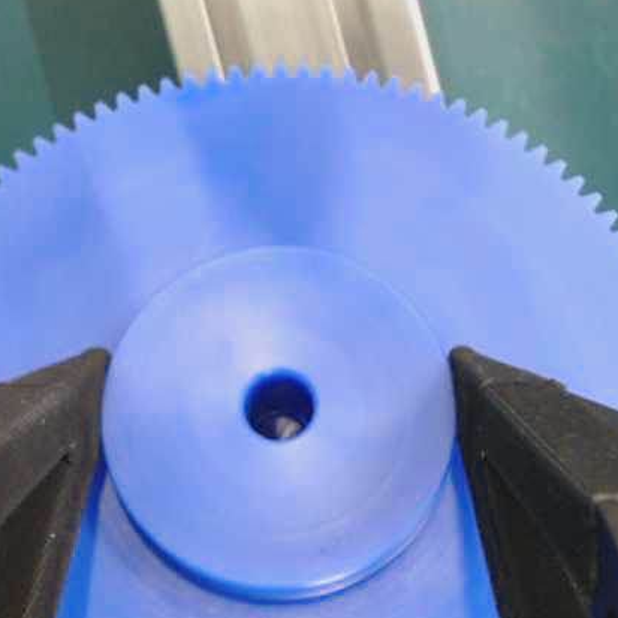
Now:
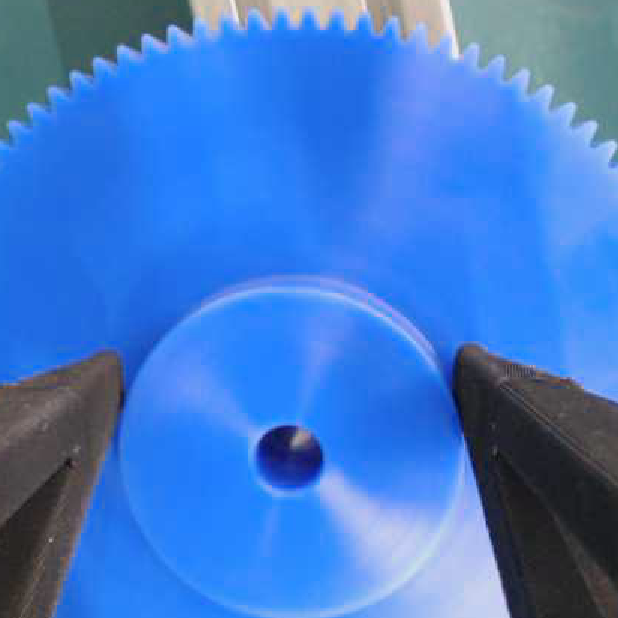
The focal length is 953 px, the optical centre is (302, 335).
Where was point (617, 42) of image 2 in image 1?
[601, 66]
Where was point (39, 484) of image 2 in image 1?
on the gripper
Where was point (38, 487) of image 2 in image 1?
on the gripper
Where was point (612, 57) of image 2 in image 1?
[597, 81]
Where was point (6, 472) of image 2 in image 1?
on the gripper
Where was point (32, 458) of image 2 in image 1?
on the gripper
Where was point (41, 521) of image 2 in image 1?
on the gripper
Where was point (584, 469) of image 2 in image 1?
on the gripper
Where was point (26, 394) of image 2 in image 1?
on the gripper
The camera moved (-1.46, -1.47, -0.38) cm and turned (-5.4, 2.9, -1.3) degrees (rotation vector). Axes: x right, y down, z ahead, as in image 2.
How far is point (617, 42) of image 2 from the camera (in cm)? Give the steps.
Match in image 1: (601, 66)
Lens distortion: small
With the camera's turn undone = (601, 66) rotated by (5.4, -2.9, 1.3) degrees = (564, -23)
Disparity in y = -23 - 42 = -65 px
Pixels from centre = -23 - 335 = -358 px
Depth = (focal length · move down - pixels from centre · move ahead) / disparity = (953 · (-1.47) - (-358) · (-0.38)) / (-65) = (-1400.91 - 136.04) / (-65) = -1536.95 / (-65) = 23.6 cm
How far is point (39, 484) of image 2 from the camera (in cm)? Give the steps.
Match in image 1: it moves with the camera, so can't triangulate
Estimated depth ≈ 13.8 cm
